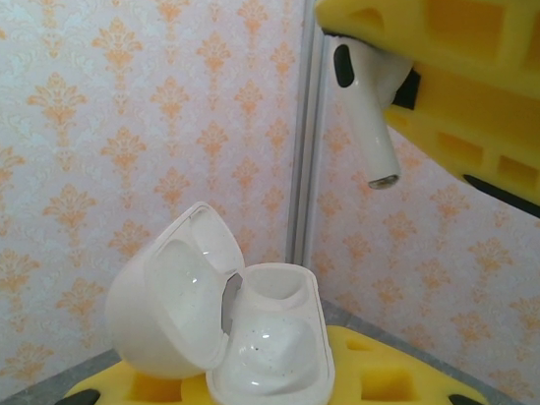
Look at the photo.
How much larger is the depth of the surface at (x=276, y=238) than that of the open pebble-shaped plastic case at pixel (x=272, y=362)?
About 69.6 cm further away.
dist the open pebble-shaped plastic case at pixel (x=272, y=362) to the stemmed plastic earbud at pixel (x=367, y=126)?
4.4 cm
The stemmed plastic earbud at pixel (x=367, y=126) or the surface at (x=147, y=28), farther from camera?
The farther one is the surface at (x=147, y=28).
